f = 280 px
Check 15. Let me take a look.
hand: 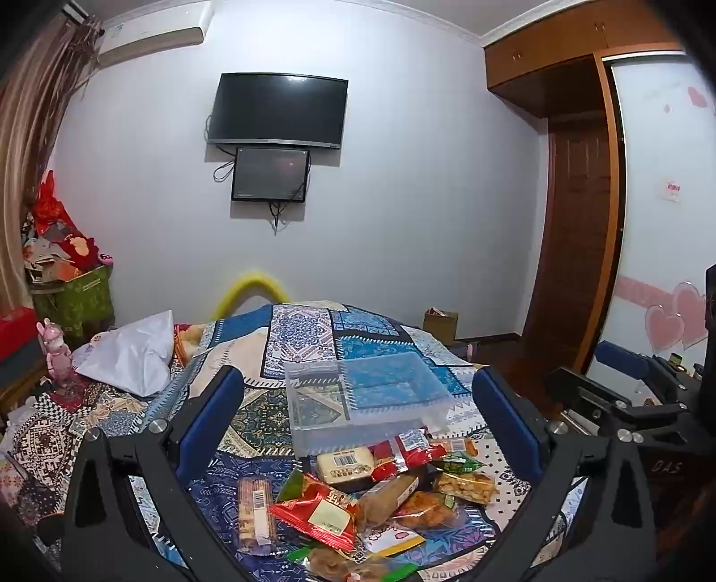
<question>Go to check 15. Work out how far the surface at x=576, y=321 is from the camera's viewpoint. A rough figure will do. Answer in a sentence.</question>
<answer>Seen from the camera, the surface at x=576, y=321 lies at a depth of 5 feet.</answer>
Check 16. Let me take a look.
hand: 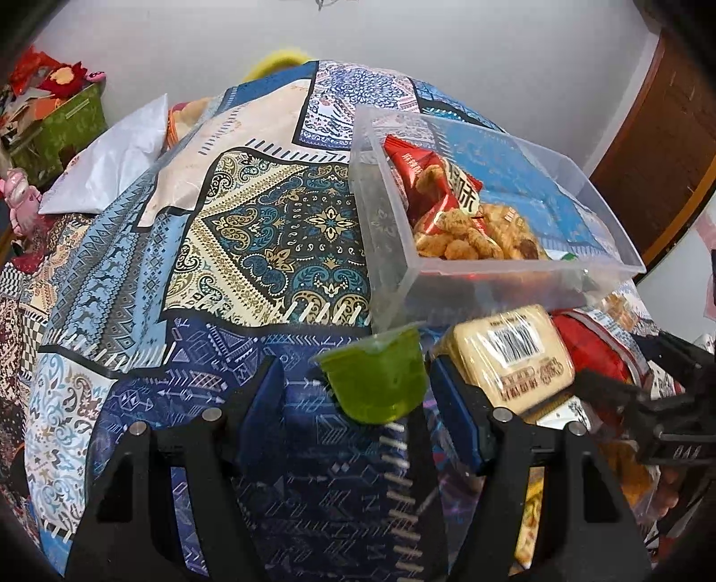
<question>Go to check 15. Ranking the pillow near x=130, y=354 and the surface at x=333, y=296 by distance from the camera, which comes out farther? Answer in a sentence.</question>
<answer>Of the pillow near x=130, y=354 and the surface at x=333, y=296, the one with the larger depth is the surface at x=333, y=296.</answer>
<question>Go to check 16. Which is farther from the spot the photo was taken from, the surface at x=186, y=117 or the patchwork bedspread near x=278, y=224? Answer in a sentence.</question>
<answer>Comparing how far the surface at x=186, y=117 and the patchwork bedspread near x=278, y=224 are from the camera, the farther is the surface at x=186, y=117.</answer>
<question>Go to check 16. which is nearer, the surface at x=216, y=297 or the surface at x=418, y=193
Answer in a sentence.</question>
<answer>In the depth comparison of the surface at x=216, y=297 and the surface at x=418, y=193, the closer one is the surface at x=418, y=193.</answer>
